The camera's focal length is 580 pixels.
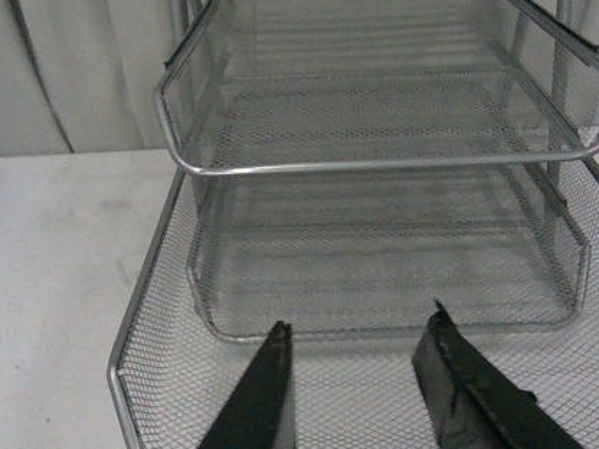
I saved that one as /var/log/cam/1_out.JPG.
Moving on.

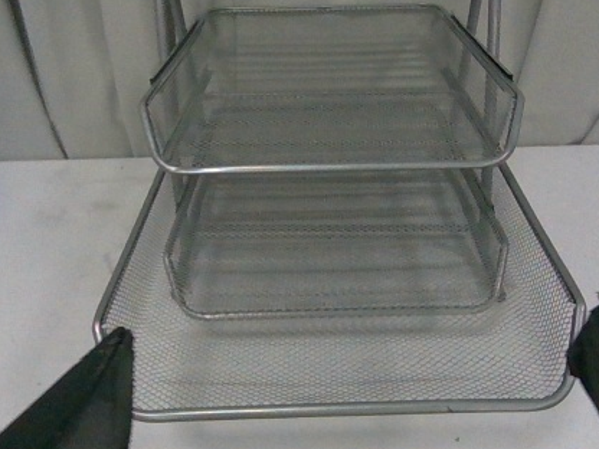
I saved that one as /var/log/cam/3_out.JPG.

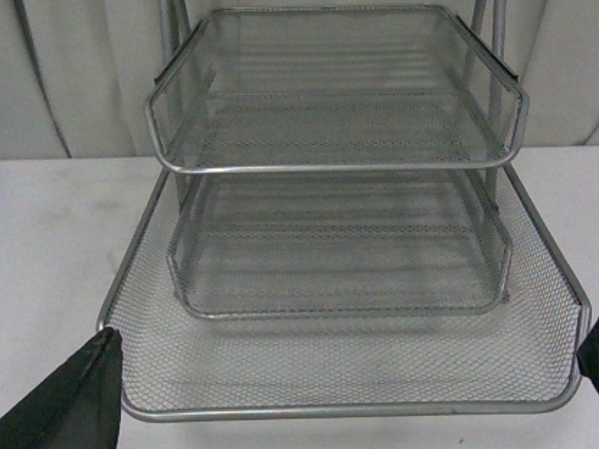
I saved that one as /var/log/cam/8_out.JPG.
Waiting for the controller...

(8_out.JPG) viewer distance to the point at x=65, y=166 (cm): 74.7
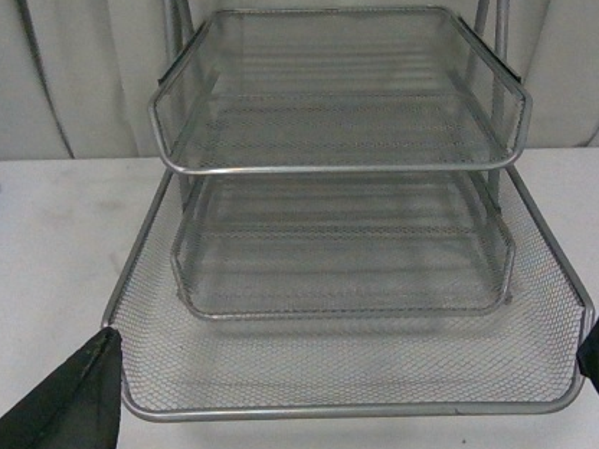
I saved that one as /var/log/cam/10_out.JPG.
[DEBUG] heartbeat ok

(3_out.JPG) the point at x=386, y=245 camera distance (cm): 57.7
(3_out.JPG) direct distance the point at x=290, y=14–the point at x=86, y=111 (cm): 27.3
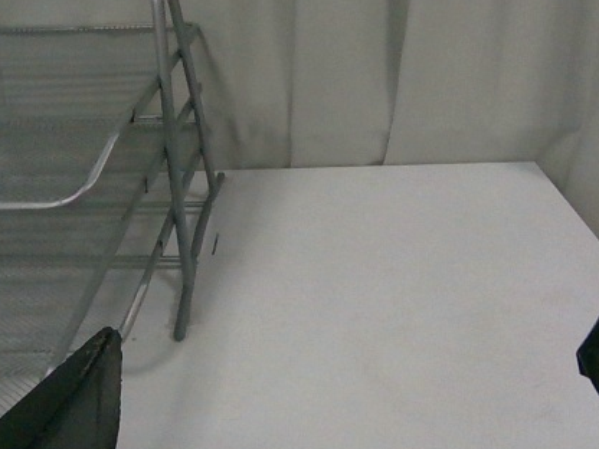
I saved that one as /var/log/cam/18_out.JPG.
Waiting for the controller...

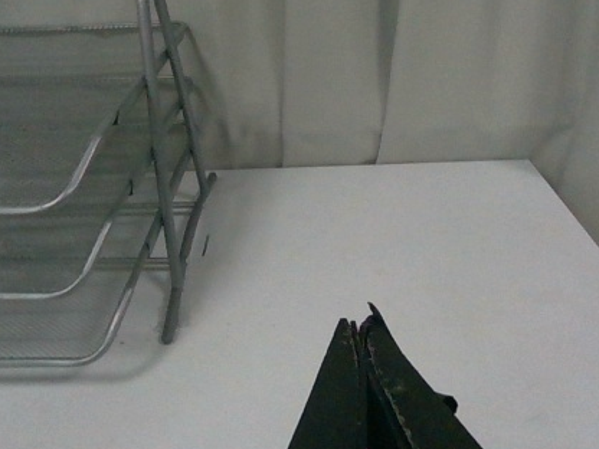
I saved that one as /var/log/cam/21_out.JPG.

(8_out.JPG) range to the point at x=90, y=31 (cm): 62.7
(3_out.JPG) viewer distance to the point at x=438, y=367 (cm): 32.5
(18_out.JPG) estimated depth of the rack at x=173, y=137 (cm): 42.8
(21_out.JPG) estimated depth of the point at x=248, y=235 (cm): 58.8
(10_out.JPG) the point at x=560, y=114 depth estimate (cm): 70.1
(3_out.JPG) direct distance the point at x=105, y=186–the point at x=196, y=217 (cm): 16.3
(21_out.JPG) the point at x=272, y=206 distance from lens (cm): 63.4
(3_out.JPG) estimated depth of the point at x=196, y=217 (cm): 60.7
